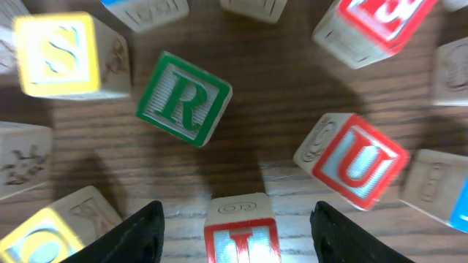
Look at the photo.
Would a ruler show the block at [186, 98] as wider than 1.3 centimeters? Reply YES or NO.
YES
